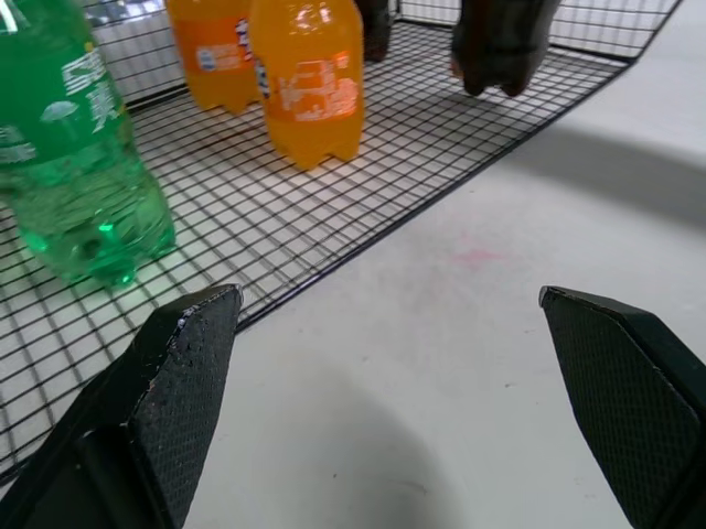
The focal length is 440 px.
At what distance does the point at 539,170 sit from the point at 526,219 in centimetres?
5.0

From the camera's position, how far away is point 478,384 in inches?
6.01

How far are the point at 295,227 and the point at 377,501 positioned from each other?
0.141 m

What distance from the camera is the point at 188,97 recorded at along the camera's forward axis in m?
0.365

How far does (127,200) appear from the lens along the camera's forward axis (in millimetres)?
185

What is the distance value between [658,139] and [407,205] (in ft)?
0.553

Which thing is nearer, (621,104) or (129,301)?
(129,301)

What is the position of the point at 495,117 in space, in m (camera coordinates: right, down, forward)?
(0.100, -0.104, 0.303)

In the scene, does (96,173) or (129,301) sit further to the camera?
(129,301)

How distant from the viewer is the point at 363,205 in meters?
0.238

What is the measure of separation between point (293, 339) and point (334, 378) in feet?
0.081

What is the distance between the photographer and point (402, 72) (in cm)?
37.4

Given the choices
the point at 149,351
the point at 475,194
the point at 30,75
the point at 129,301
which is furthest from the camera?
the point at 475,194

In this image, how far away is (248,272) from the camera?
20.6 cm

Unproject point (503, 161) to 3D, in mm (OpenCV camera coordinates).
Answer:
(90, -63, 259)

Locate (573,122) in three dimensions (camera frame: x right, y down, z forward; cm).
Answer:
(14.8, -9.6, 28.9)

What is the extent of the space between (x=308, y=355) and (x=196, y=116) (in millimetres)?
255

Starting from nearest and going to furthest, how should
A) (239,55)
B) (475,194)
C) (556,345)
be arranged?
(556,345)
(475,194)
(239,55)

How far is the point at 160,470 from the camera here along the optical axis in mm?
63

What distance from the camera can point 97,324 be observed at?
0.189 metres

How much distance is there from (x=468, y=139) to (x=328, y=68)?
0.352 ft

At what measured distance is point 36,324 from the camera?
0.628 feet

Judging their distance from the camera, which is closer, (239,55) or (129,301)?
(129,301)
